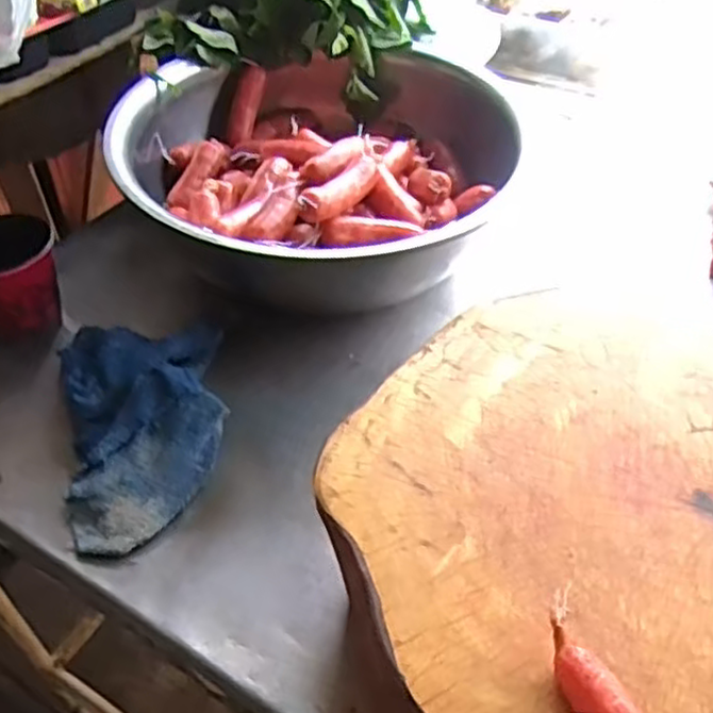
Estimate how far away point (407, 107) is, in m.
0.654
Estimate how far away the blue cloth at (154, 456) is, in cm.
57.4
